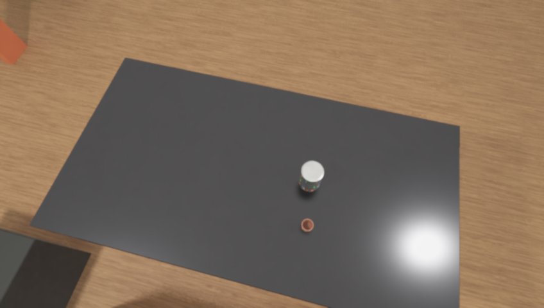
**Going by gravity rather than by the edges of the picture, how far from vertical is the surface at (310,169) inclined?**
90 deg

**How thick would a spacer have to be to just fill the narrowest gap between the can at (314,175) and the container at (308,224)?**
10.4 cm

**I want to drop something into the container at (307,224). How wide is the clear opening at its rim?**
3.4 cm

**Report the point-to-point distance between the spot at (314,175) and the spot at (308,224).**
17.4 cm

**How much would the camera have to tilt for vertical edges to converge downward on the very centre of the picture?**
25 deg

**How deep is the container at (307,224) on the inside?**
2.5 cm

